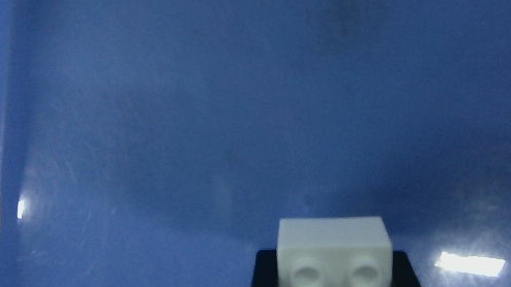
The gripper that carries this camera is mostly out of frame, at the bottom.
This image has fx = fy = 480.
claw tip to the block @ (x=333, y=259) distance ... 28mm
